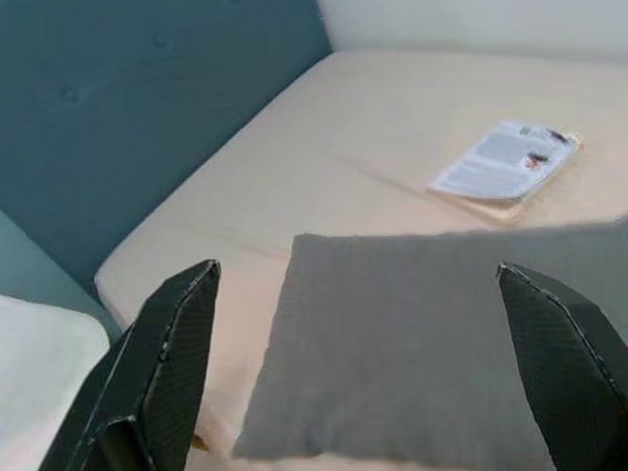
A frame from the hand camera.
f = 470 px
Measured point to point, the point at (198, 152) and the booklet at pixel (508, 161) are 25.4 in apart.
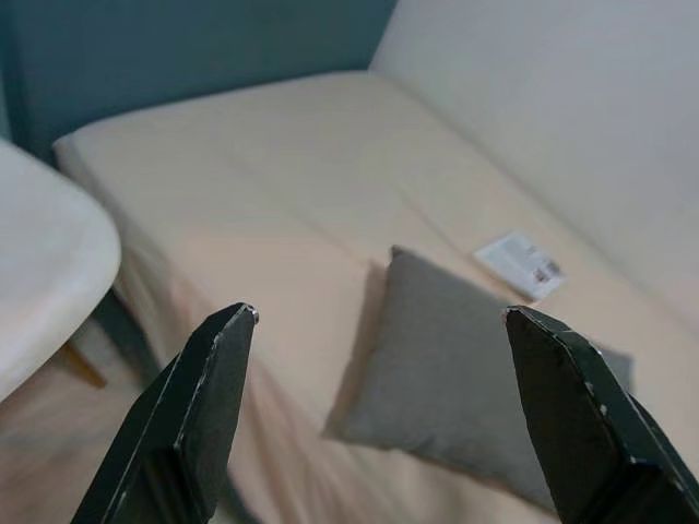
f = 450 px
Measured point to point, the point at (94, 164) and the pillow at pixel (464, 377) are 23.2 in apart.
